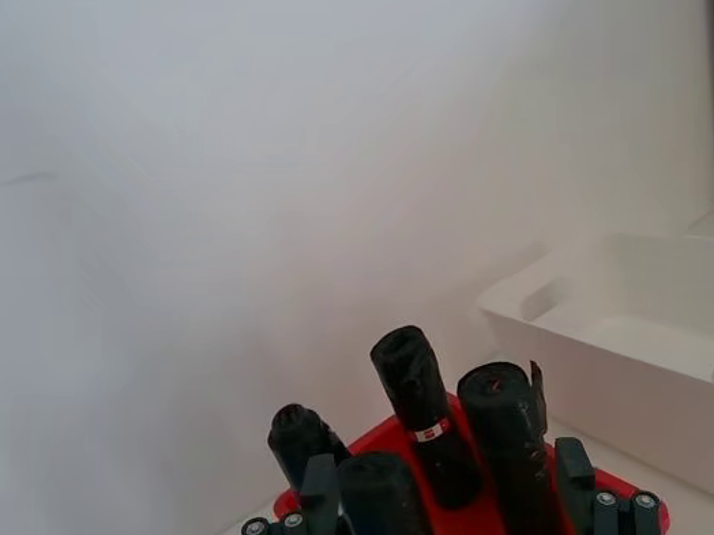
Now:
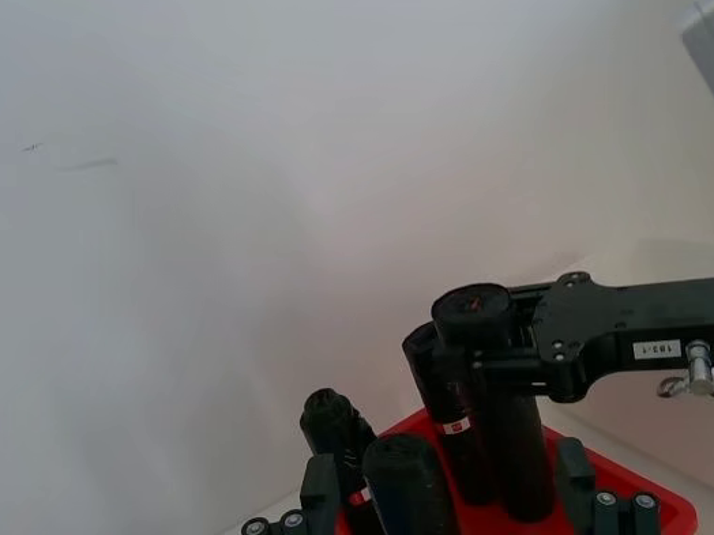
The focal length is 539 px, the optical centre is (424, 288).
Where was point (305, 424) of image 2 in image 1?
[274, 442]
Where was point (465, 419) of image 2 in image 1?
[437, 426]
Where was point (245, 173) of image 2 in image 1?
[199, 182]
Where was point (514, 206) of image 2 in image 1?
[477, 204]
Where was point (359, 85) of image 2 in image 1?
[314, 86]
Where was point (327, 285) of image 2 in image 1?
[290, 293]
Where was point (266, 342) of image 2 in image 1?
[229, 355]
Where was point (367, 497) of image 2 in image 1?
[341, 514]
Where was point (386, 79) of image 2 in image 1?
[342, 80]
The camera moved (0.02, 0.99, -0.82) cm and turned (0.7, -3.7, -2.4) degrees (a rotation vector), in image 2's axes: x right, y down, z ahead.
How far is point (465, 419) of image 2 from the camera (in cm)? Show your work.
Match in image 1: (437, 426)
Lens distortion: small
With the camera's turn undone = (437, 426) rotated by (-0.7, 3.7, 2.4) degrees = (466, 435)
Shift in y = 435 - 419 = 16 px
Pixels from centre = 435 - 288 = 147 px
Depth = (focal length * move down - pixels from centre * move ahead) / shift = (539 * 0.99 - 147 * (-0.82)) / 16 = (533.61 - (-120.54)) / 16 = 654.15 / 16 = 40.9 cm
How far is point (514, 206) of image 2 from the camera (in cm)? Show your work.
Match in image 1: (477, 204)
Lens distortion: small
With the camera's turn undone = (477, 204) rotated by (-0.7, 3.7, 2.4) degrees = (516, 213)
Shift in y = 213 - 206 = 7 px, too small to triangulate
Estimated depth ≈ 62.0 cm
